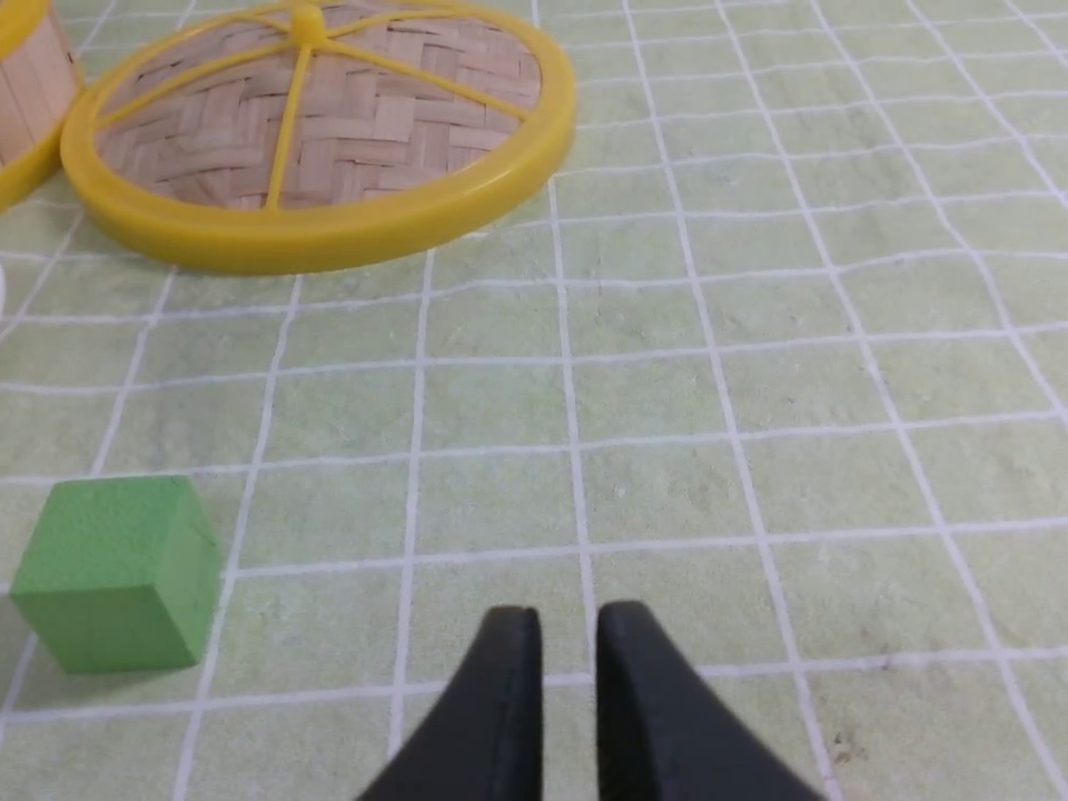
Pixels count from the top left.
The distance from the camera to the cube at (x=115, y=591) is 9.1 inches.
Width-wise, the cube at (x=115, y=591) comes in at 2.0 inches.
